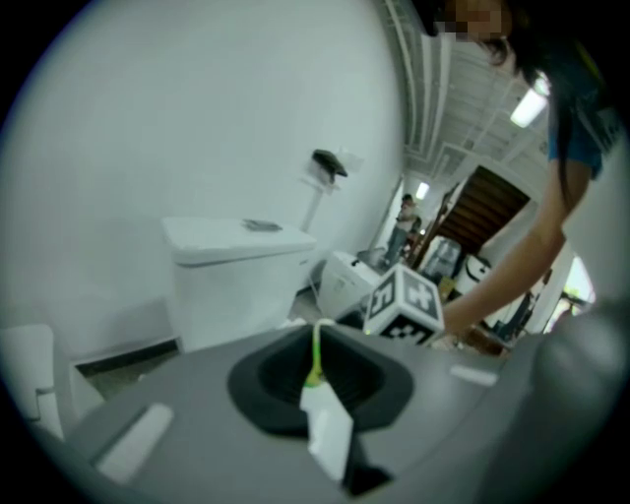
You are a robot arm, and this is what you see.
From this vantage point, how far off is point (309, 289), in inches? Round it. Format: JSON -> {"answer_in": 61}
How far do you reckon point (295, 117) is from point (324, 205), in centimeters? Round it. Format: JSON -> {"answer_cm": 57}
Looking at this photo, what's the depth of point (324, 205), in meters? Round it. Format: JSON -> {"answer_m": 0.99}
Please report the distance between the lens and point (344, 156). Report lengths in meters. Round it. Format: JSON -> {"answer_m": 0.77}
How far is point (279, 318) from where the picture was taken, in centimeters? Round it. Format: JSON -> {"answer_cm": 46}
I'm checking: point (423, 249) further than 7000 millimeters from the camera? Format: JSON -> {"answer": false}
